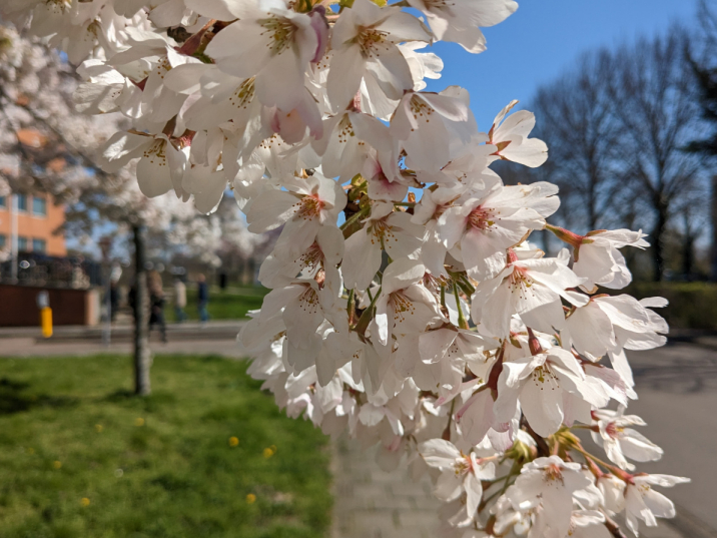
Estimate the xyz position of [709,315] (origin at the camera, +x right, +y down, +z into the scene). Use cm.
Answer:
(1127, 148, 1500)

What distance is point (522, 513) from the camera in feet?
3.41

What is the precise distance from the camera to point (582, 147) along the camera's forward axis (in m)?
21.9

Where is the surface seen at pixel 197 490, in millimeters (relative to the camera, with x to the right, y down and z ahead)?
(-1338, 1844, 3901)

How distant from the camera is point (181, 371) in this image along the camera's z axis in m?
8.93

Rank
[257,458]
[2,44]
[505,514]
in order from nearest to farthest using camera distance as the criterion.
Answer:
[505,514]
[2,44]
[257,458]

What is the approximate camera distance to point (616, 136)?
21.3 m

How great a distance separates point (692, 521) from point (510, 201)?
469 cm

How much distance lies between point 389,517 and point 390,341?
3.54 metres

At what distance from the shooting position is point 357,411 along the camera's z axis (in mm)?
1131

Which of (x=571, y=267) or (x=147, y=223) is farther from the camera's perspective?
(x=147, y=223)

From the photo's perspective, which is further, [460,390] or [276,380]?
[276,380]

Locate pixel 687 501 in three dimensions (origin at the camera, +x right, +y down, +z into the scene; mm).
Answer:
(3077, 2173, 4348)

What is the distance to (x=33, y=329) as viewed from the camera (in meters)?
16.8

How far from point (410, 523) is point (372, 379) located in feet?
11.3

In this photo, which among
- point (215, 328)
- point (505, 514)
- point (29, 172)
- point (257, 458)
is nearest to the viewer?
point (505, 514)

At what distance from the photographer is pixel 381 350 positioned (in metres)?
0.75

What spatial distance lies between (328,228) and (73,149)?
5.44 m

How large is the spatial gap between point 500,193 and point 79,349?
46.7 ft

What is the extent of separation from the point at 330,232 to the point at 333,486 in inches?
163

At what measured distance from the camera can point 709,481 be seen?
187 inches

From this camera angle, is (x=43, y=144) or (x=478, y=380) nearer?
(x=478, y=380)

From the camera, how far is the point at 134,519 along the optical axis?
11.2ft
